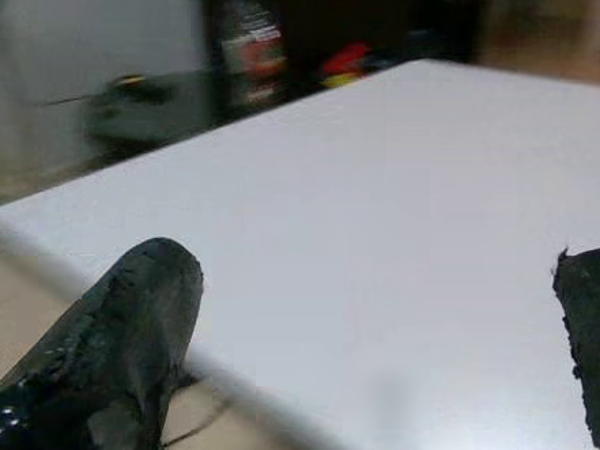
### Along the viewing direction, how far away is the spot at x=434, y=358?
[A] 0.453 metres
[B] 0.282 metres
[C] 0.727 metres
[B] 0.282 metres

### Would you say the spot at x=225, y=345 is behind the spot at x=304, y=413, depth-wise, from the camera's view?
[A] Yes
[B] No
[A] Yes

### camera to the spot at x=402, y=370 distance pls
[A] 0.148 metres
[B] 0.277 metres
[B] 0.277 metres

